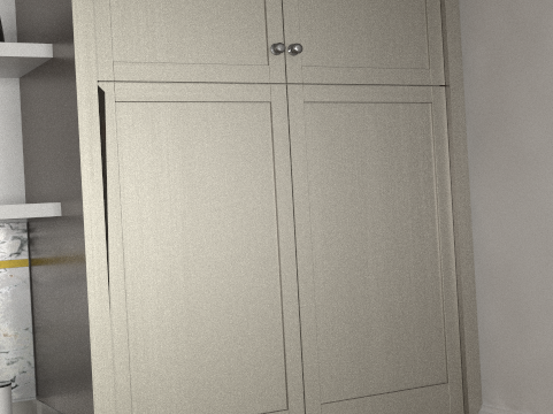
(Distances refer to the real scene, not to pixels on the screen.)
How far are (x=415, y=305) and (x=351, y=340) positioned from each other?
21cm

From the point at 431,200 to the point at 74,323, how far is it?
38.5 inches

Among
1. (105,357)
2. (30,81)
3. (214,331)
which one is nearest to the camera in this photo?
(105,357)

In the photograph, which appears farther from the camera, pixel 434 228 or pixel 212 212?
pixel 434 228

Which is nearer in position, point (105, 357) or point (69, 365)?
point (105, 357)

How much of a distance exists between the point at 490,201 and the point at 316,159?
1.58 feet

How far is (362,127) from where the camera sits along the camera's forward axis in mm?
2612

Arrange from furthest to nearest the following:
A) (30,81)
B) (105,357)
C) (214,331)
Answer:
(30,81), (214,331), (105,357)

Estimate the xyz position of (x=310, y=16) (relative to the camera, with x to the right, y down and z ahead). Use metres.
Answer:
(0.09, -0.48, 2.55)

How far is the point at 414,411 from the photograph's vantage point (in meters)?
2.65

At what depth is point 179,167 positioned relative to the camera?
2.39 metres

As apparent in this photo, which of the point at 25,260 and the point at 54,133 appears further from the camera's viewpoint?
the point at 25,260

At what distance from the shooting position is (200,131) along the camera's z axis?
2.41 m

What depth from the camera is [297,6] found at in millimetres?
2527

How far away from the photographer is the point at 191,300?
239cm

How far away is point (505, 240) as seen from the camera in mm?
2596

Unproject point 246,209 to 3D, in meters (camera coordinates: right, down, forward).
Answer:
(-0.07, 0.01, 2.46)

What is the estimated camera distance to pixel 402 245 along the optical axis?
2655mm

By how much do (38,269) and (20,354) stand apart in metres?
0.24

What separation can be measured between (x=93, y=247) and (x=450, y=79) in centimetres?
106

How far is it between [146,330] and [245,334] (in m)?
0.25

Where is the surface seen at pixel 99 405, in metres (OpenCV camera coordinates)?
(-0.38, 0.43, 2.26)

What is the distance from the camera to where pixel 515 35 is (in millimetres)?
2519
